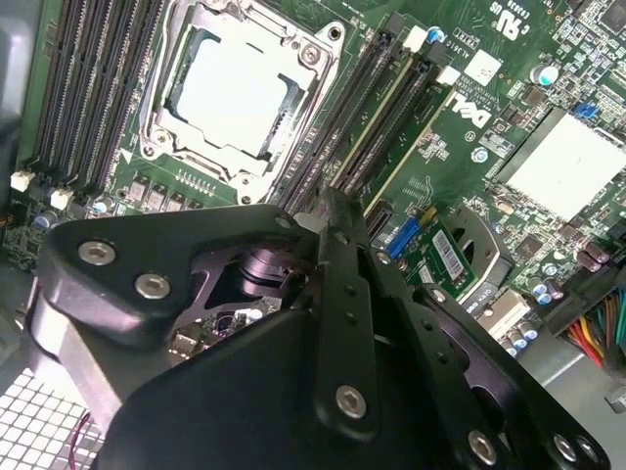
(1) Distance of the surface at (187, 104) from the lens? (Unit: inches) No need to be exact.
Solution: 7
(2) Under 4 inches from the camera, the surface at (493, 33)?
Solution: no
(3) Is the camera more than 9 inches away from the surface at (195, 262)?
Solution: no
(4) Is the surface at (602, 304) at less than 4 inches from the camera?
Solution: no
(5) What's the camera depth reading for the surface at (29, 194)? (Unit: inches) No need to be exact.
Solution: 9
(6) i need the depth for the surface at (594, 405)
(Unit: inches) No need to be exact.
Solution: 8
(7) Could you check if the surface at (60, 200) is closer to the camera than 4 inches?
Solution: no
